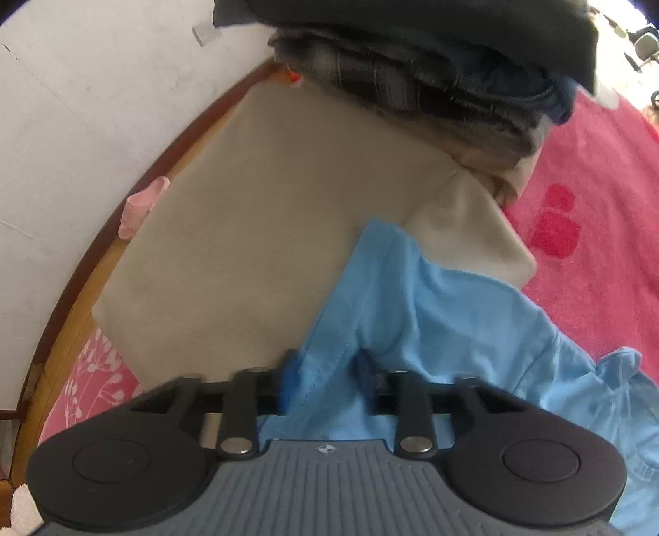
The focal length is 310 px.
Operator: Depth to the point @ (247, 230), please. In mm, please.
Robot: 137 millimetres.
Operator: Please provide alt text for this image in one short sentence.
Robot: A robotic gripper reaches towards fabric items beside a stack of folded clothes.
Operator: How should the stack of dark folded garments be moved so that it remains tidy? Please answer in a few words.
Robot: Support it from underneath.
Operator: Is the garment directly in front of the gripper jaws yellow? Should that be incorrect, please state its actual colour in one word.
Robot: Blue
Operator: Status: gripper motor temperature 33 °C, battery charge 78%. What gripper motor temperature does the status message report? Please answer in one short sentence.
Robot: The reported gripper motor temperature is 33 °C.
